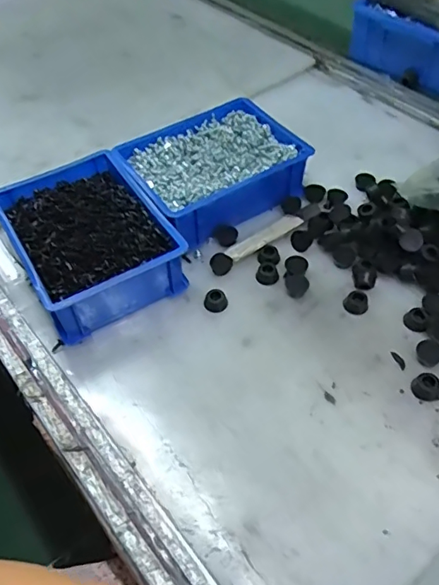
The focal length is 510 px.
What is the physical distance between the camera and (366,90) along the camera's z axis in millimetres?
795

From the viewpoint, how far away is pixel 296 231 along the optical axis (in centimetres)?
57.8

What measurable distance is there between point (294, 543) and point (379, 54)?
0.717 meters

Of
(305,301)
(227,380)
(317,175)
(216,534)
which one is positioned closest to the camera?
(216,534)

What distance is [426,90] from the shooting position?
78.2 cm

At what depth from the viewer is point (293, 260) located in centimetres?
55.7

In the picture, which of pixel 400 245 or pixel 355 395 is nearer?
pixel 355 395

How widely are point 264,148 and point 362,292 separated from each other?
0.728 ft

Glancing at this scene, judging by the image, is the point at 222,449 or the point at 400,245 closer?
the point at 222,449

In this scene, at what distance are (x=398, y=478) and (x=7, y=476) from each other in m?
1.192

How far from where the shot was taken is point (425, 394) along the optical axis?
0.457m

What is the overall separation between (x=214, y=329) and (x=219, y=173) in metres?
0.197

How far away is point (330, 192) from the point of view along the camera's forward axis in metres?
0.622

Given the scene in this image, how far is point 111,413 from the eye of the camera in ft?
1.502

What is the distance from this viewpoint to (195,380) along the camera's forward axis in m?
0.480

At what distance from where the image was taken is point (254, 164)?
0.607 metres

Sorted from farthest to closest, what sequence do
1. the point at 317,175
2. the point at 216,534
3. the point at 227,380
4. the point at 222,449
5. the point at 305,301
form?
the point at 317,175 → the point at 305,301 → the point at 227,380 → the point at 222,449 → the point at 216,534

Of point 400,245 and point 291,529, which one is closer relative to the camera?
point 291,529

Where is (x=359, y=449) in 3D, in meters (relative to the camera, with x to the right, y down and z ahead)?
(0.119, 0.133, 0.427)

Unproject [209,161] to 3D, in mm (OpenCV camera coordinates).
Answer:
(-12, -158, 613)

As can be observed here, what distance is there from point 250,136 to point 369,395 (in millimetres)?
348

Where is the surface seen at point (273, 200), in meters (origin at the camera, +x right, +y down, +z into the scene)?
(0.064, -0.109, 0.604)

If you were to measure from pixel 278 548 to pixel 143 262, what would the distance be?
0.273m
